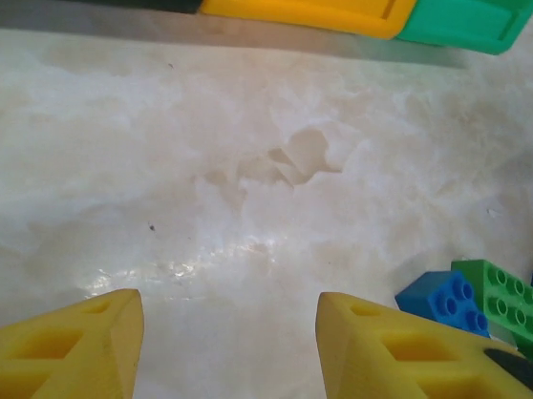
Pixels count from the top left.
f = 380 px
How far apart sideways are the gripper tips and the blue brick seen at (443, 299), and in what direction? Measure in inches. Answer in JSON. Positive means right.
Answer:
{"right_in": 4.0}
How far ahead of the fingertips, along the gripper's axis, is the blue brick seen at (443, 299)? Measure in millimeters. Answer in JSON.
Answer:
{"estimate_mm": 65}
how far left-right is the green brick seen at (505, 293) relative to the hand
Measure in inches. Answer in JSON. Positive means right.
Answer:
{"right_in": 6.0}
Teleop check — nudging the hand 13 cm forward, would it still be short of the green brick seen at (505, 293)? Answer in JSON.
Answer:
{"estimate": false}
